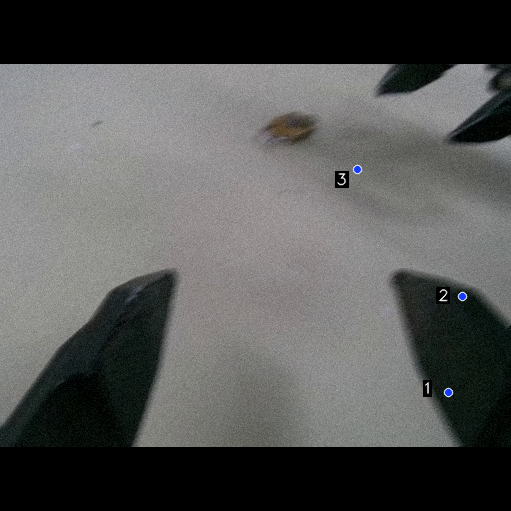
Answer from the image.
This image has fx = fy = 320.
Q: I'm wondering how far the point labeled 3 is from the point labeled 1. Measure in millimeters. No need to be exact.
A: distance from the point labeled 1 to the point labeled 3 is roughly 165 millimeters
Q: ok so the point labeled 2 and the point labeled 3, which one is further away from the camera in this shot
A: Of the point labeled 2 and the point labeled 3, the more remote from the camera is the point labeled 3.
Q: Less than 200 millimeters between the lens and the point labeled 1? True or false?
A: True.
